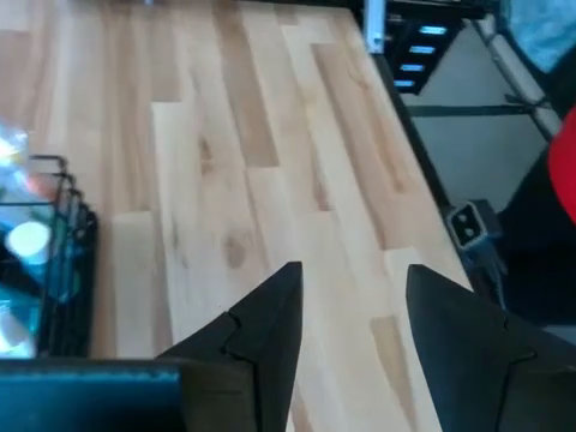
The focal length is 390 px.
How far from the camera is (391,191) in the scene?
0.47 m

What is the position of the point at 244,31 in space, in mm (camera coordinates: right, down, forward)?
(-61, -261, 558)

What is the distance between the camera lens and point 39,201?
278 millimetres

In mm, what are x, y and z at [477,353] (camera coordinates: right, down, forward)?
(33, 24, 66)

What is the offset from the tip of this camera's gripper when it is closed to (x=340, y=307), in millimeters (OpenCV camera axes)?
(33, 71, 273)

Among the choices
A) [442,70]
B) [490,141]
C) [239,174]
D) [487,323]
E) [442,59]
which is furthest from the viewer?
[442,70]

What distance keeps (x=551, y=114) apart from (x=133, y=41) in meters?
2.34

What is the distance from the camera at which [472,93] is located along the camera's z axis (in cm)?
205.1

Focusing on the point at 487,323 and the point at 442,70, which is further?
the point at 442,70

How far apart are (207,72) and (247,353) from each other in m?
0.50

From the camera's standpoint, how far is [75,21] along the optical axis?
1.654 feet

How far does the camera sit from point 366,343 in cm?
36.8

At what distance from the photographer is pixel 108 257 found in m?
0.37

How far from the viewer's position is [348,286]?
395 mm

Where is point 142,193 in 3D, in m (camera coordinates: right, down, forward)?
(-0.146, -0.022, 0.404)

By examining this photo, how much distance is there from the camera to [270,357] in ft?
0.22

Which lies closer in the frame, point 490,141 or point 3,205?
point 3,205

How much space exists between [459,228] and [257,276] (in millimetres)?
234

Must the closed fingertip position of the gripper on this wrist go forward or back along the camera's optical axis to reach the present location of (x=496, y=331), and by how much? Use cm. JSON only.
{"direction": "back", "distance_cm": 4.4}

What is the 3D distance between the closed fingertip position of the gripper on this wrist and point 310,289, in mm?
282

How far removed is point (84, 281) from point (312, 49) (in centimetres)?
42.9

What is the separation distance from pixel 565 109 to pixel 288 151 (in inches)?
88.44

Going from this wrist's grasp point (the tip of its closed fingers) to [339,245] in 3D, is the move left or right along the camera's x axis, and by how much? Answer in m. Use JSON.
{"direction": "right", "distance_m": 0.036}

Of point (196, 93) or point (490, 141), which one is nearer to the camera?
point (196, 93)

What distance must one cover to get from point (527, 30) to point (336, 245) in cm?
246.0

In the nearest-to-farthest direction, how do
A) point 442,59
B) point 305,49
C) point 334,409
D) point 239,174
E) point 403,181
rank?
1. point 334,409
2. point 239,174
3. point 403,181
4. point 305,49
5. point 442,59

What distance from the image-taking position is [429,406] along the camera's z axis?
349 mm
